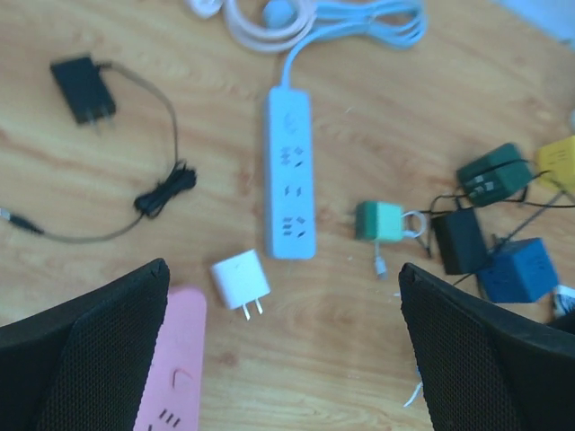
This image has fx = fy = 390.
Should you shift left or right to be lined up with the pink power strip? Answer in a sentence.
In the photo, the pink power strip is found to the left of the gripper.
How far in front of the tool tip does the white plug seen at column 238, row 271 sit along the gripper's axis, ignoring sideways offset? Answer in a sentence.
In the gripper's forward direction, the gap from the tips to the white plug seen at column 238, row 271 measures 10.1 cm.
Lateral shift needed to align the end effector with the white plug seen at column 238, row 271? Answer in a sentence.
The lateral shift required before the jaws line up with the white plug seen at column 238, row 271 is 4.1 cm left.
